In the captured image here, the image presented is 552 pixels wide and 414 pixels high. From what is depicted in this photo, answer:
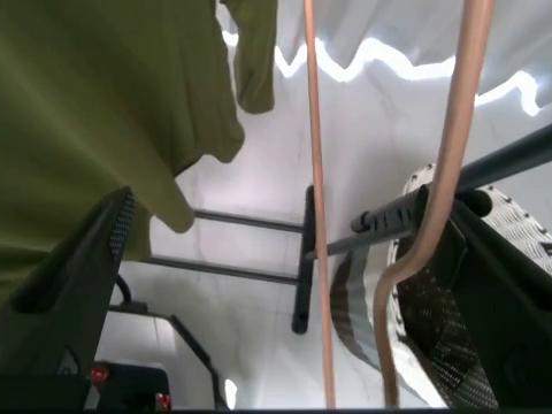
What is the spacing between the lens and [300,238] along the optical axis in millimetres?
1071

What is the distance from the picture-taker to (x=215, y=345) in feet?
3.274

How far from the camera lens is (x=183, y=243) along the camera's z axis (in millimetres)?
1029

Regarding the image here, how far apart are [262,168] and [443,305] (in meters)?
0.627

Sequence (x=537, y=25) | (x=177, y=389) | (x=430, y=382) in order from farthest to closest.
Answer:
(x=537, y=25) → (x=177, y=389) → (x=430, y=382)

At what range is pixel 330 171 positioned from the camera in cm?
113.9

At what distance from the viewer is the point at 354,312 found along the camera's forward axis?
2.688 feet

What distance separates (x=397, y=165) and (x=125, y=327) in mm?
899

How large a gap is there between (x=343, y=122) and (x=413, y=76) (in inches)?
11.13

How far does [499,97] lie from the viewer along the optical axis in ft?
4.140

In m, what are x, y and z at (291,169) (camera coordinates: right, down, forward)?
(0.043, -0.112, 1.113)

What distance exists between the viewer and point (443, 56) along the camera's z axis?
3.875 feet

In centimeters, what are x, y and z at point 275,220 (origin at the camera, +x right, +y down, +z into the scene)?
(-0.5, 3.7, 107.3)

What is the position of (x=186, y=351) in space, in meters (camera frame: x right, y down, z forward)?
(-0.181, 0.292, 0.735)

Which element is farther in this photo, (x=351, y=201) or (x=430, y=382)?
(x=351, y=201)

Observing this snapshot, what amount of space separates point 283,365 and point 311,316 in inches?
5.91

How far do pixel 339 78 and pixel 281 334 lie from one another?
0.803 m

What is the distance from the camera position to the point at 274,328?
102.3 centimetres

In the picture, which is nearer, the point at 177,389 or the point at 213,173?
the point at 177,389

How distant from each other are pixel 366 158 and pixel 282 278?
0.461 m

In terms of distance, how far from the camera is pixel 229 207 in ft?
3.497

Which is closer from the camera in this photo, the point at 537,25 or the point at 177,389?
the point at 177,389

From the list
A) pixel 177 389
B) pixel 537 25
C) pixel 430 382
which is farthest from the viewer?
pixel 537 25
